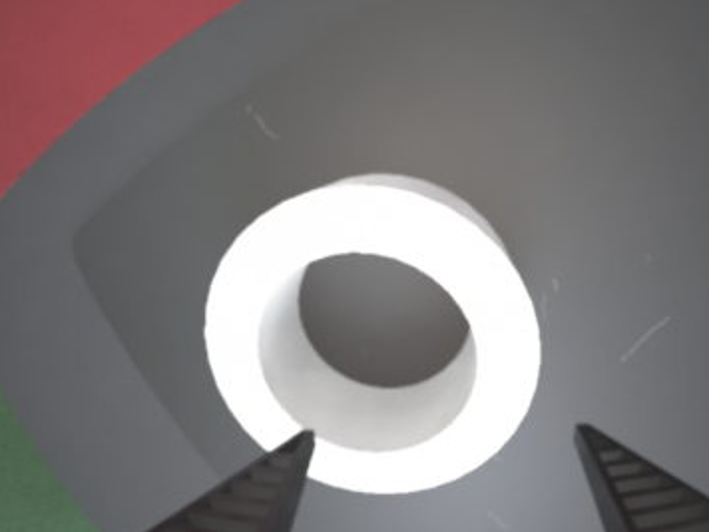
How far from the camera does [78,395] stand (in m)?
0.255

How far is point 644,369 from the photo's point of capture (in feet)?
0.582

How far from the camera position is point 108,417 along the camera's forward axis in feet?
0.832

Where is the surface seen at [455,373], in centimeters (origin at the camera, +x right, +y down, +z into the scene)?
(4.1, 4.4, 18.2)

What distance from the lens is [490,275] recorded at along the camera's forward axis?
133mm

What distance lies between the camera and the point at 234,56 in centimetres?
18.0

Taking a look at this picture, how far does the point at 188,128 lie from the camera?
0.193m

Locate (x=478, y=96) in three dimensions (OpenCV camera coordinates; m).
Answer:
(0.046, -0.066, 0.163)

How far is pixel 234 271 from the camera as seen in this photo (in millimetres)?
150

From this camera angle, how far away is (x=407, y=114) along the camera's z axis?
17.1cm

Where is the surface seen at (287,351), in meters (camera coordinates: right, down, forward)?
(-0.028, 0.034, 0.184)

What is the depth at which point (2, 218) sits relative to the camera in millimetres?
232

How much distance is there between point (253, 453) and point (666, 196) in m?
0.238
